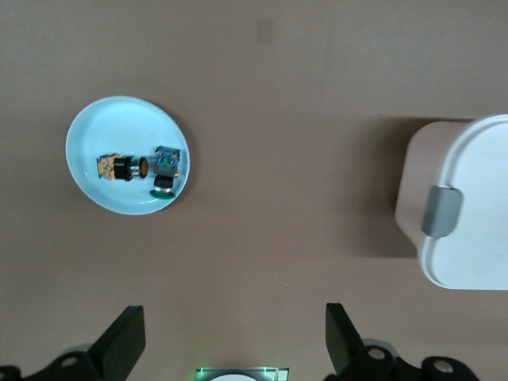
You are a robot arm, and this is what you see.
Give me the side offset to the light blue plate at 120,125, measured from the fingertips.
left by 20 cm
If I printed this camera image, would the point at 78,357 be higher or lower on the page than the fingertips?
lower
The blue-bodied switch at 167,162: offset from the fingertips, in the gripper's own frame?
left by 12 cm, then up by 8 cm, then forward by 31 cm
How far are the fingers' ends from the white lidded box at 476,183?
34 cm
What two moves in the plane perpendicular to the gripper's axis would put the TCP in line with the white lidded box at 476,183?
right by 27 cm, then up by 6 cm
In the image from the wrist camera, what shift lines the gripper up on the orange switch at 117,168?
left by 20 cm, then up by 7 cm
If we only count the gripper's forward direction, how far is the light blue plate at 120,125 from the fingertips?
32 cm
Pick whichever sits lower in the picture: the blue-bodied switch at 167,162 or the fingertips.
the fingertips
